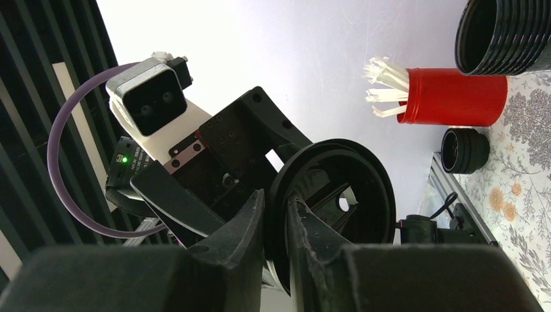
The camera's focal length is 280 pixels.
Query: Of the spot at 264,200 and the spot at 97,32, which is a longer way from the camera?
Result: spot at 97,32
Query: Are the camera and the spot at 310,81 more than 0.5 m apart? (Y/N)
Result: Y
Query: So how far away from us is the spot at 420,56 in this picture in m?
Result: 0.660
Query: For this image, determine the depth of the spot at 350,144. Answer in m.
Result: 0.149
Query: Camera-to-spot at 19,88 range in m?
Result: 2.099
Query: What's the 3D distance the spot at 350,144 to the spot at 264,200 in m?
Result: 0.054
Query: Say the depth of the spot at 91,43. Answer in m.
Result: 2.338
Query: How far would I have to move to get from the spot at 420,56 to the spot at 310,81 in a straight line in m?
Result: 0.265
